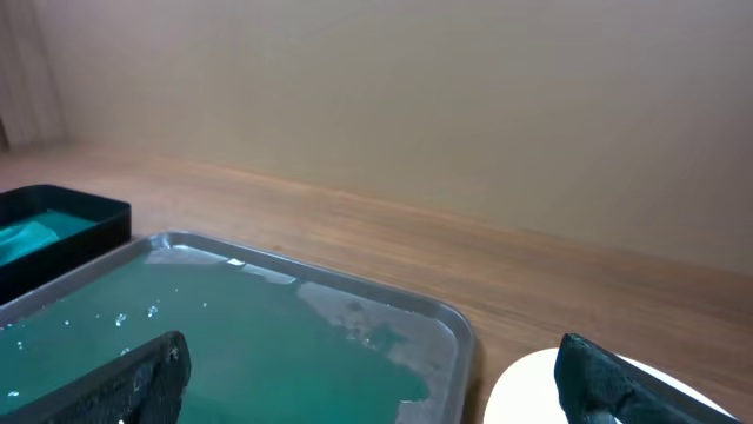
Q: In 3D, how far are the fingertips from the tray at (x=406, y=331)? (Unit: cm) Number only.
A: 28.5
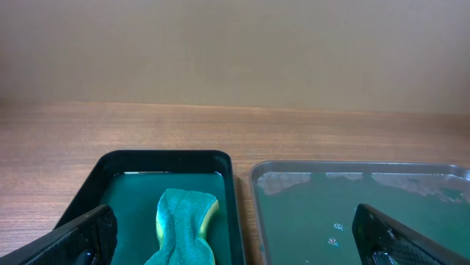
Q: In 3D, how far are the fingertips from the green sponge at (x=186, y=209)? (Unit: cm) Number only.
A: 19.4
